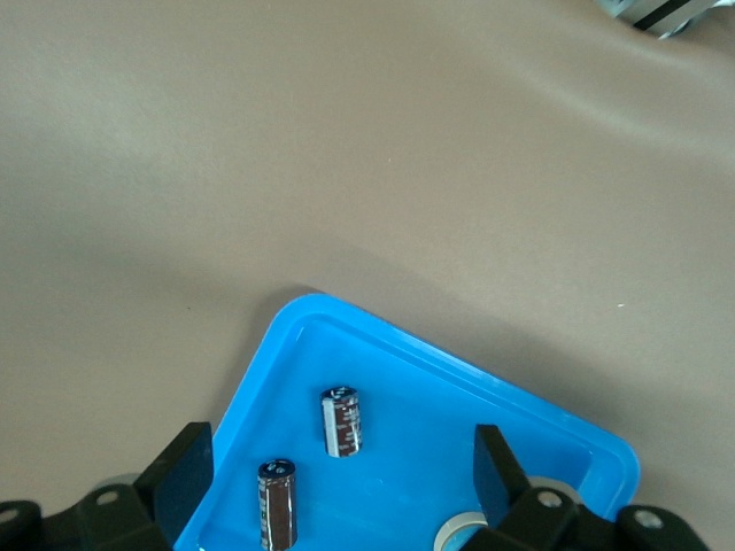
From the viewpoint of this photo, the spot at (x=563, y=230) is 369 millimeters away.
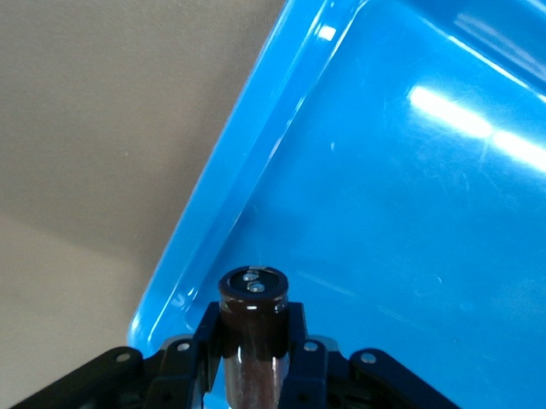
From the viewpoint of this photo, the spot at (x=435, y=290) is 189 millimeters away.
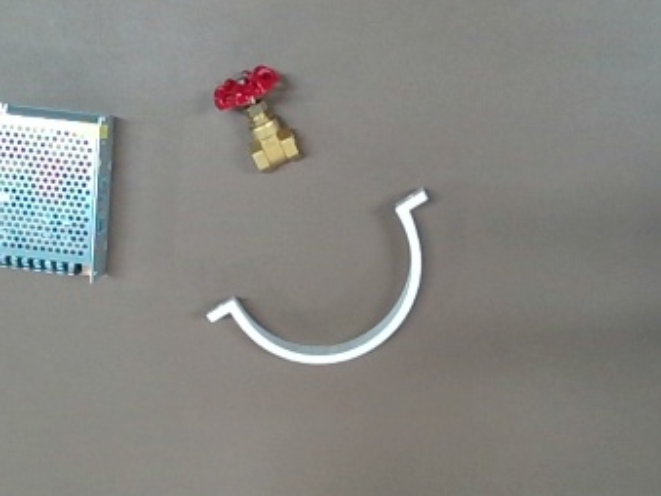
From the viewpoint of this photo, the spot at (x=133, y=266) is 623 millimeters away.
